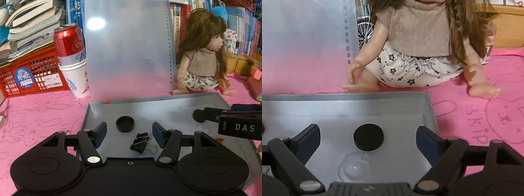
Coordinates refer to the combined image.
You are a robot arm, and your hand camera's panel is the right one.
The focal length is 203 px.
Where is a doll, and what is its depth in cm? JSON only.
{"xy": [422, 20], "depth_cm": 25.1}
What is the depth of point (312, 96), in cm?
24.6
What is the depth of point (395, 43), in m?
0.294
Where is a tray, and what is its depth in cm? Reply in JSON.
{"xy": [332, 103], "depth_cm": 24.4}
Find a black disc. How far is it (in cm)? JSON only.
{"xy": [368, 137], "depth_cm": 21.6}
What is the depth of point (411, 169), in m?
0.181
